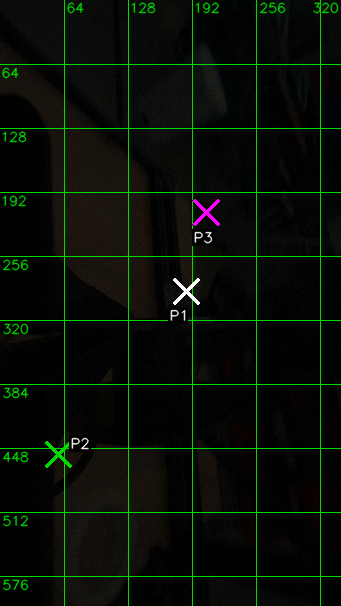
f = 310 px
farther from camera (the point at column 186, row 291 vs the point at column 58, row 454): point at column 186, row 291
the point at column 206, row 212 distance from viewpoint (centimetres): 311
